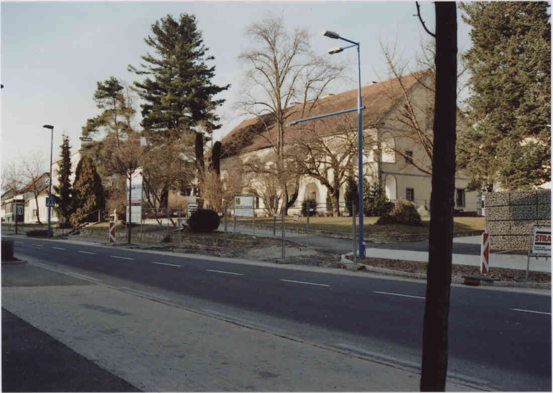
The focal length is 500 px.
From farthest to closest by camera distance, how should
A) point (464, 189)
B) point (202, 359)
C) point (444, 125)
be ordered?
point (464, 189) > point (202, 359) > point (444, 125)

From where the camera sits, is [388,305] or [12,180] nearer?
[388,305]

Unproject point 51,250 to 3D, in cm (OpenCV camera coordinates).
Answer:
(-1104, 266, 2462)

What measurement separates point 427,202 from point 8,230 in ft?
154

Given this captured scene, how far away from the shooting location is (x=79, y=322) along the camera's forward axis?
7.27 metres

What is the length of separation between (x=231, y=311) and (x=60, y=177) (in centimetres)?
5279

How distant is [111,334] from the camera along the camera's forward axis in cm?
654

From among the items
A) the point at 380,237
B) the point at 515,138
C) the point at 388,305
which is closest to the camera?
the point at 388,305

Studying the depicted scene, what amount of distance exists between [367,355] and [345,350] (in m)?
0.31

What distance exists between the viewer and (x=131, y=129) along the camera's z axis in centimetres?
5069

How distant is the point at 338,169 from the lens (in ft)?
132

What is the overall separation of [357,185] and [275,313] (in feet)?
107

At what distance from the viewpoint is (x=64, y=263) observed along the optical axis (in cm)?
1803

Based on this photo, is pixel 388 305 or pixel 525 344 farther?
pixel 388 305

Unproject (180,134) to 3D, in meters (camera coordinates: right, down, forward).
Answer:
(-10.19, -6.60, 53.09)

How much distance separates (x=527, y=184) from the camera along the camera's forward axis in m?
33.0

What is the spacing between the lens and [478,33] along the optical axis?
122 feet

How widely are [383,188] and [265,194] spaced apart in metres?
10.8

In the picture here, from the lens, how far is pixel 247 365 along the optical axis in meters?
5.32

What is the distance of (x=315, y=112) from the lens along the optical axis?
5469 centimetres

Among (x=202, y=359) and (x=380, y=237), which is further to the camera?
(x=380, y=237)

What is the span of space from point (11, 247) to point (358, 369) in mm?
14887

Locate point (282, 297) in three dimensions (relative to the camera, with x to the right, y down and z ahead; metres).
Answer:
(0.12, 2.17, 10.77)
